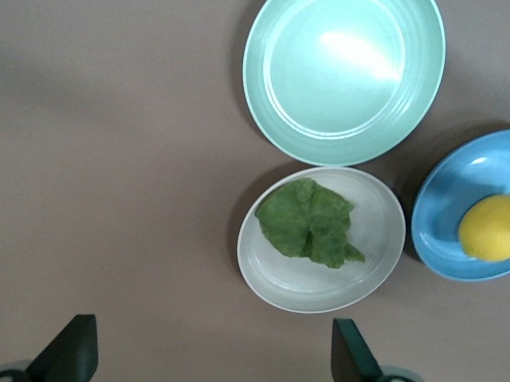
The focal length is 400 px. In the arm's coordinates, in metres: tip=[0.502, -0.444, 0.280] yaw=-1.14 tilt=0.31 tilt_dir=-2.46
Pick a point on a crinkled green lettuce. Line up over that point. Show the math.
Crinkled green lettuce: pixel (304, 217)
Spot straight below the gripper: (207, 144)
Error right in the picture ~ 0.102 m
Error up in the picture ~ -0.082 m
Picture right, in the arm's axes = (cos(yaw), sin(yaw)) = (cos(-1.14), sin(-1.14)) = (0.418, -0.909)
Picture up, in the arm's axes = (-sin(yaw), cos(yaw)) = (0.909, 0.418)
Move = error right * picture right + error up * picture up = 0.102 * (0.418, -0.909) + (-0.082) * (0.909, 0.418) = (-0.032, -0.127) m
New position = tip + move = (0.502, -0.444) + (-0.032, -0.127) = (0.470, -0.571) m
Distance to move = sqrt((-0.032)**2 + (-0.127)**2) = 0.131 m
Lined up already (within 0.02 m)? 0.131 >= 0.02, so no
